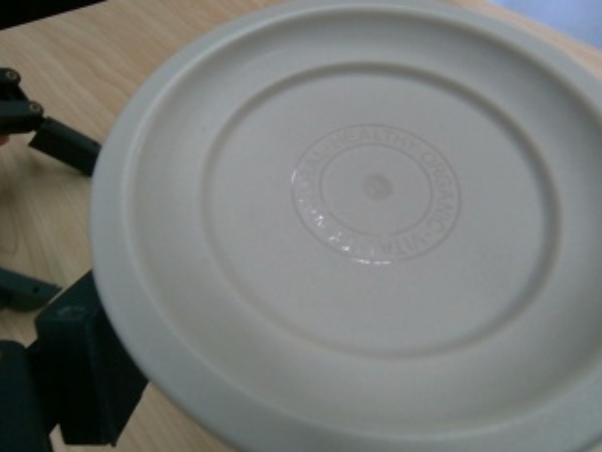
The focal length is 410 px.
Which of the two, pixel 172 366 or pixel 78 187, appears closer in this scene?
pixel 172 366

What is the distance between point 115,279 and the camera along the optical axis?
0.06 m

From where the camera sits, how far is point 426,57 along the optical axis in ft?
0.30

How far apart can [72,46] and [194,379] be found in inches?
16.16

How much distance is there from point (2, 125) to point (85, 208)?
0.201 ft

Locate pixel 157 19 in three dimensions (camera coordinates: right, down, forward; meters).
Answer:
(-0.141, -0.202, 0.403)

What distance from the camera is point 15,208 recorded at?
0.846 ft

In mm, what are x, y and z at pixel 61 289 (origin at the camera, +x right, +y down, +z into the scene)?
(-119, 31, 206)

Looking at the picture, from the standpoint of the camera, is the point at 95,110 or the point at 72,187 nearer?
the point at 72,187

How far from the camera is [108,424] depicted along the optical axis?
70mm

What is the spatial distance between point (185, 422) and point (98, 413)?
0.13m

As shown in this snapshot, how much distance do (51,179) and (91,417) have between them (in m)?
0.25

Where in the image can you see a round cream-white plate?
(388, 226)

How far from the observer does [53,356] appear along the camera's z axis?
0.07 metres

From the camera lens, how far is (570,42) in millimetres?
390

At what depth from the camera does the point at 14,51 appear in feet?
1.20

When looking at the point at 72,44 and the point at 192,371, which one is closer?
the point at 192,371

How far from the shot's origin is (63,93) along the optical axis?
12.96 inches
